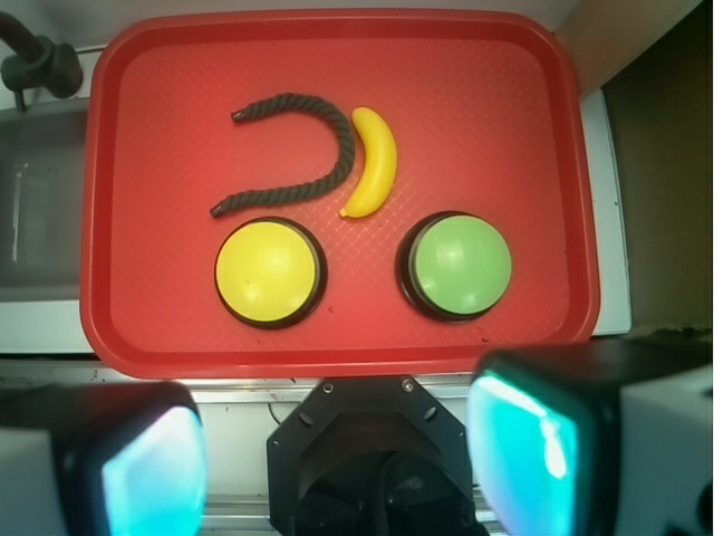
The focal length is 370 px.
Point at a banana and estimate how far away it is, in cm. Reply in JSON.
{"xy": [370, 162], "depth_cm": 27.4}
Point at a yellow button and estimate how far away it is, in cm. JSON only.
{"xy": [269, 271], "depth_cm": 25.7}
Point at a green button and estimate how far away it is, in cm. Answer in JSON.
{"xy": [457, 267], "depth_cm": 25.4}
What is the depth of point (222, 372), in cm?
27.7
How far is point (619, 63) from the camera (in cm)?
23.5
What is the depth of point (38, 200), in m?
0.311
